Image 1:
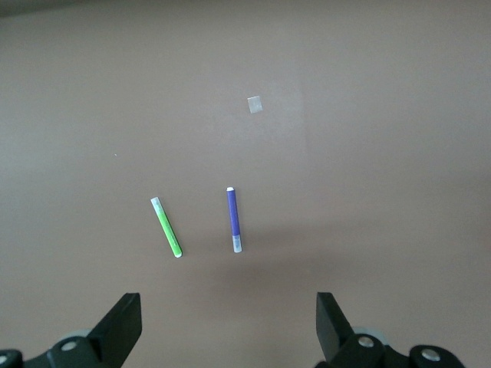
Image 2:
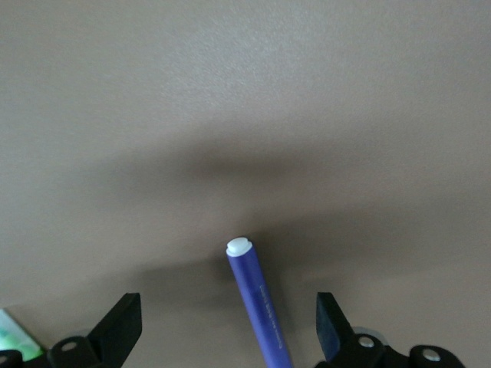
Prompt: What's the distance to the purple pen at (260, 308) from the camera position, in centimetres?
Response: about 17.1 cm

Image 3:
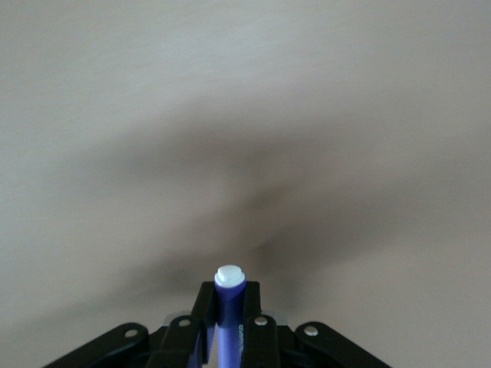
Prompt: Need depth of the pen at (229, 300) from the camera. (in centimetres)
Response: about 14.2 cm

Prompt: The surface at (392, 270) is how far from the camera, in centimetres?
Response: about 18.1 cm

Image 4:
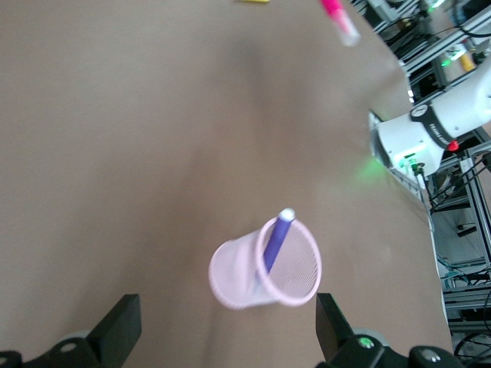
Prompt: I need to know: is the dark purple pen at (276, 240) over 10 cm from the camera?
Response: yes

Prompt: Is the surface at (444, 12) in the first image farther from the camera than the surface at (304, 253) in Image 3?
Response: yes

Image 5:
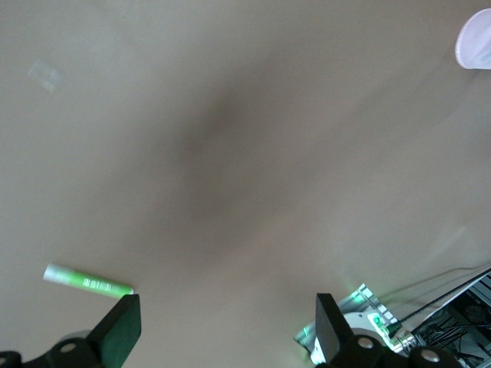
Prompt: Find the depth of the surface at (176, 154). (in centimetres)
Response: about 41.3 cm

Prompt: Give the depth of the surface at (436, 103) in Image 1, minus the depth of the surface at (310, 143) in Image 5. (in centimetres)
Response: 9.7 cm

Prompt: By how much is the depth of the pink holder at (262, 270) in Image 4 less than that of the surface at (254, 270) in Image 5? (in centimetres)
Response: 24.5 cm

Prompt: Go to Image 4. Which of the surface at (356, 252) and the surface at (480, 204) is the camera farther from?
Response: the surface at (480, 204)

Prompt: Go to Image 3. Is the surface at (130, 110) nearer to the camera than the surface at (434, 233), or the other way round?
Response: the surface at (130, 110)

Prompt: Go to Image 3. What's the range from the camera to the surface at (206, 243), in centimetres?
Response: about 16.9 cm

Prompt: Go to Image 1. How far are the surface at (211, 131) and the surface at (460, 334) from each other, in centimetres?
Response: about 64.0 cm

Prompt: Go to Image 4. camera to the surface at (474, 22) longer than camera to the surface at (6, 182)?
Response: yes

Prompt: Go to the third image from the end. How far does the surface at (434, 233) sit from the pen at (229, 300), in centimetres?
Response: about 12.8 cm

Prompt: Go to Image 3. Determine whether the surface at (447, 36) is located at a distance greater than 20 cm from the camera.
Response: no

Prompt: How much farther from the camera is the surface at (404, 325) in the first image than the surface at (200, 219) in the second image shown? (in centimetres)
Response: 42.4 cm

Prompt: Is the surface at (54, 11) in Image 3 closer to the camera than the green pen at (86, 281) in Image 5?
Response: yes

